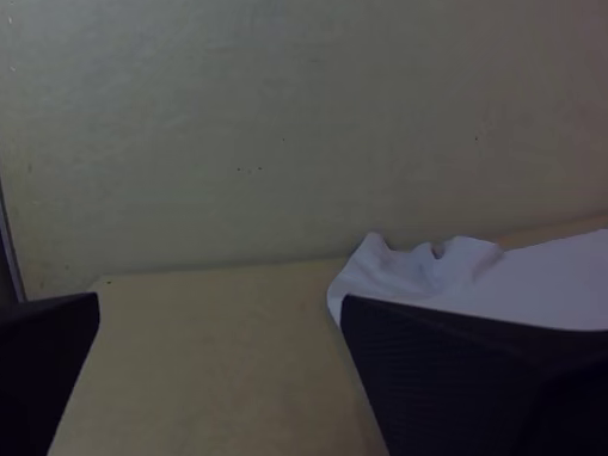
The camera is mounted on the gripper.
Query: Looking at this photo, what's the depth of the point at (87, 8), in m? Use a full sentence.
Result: The point at (87, 8) is at a depth of 0.458 m.
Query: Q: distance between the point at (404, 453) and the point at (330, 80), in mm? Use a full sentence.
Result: Measured in 3D, the distance from the point at (404, 453) to the point at (330, 80) is 523 mm.
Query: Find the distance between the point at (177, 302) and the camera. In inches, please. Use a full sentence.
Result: The point at (177, 302) sits 18.1 in from the camera.
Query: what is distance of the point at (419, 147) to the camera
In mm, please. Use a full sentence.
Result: The z-distance from the camera to the point at (419, 147) is 581 mm.
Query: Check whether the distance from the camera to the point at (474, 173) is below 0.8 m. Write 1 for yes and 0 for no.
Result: 1
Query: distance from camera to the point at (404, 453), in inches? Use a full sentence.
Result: The point at (404, 453) sits 3.1 in from the camera.
